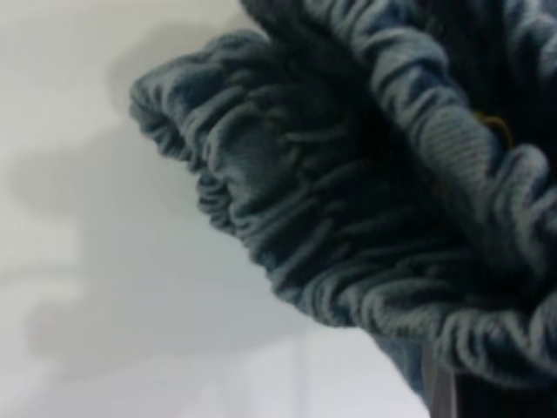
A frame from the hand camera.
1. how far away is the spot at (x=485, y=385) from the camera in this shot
It's about 9.1cm away.
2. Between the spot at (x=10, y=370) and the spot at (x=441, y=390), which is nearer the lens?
The spot at (x=441, y=390), by the look of it.
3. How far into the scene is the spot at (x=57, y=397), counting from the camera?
23.3cm.
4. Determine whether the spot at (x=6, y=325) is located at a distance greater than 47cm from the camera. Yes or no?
no
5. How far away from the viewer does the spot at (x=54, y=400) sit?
Roughly 23.3cm from the viewpoint.
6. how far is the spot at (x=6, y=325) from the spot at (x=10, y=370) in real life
Roughly 1.9cm in a straight line.
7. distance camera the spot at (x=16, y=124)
Close to 23.9cm.
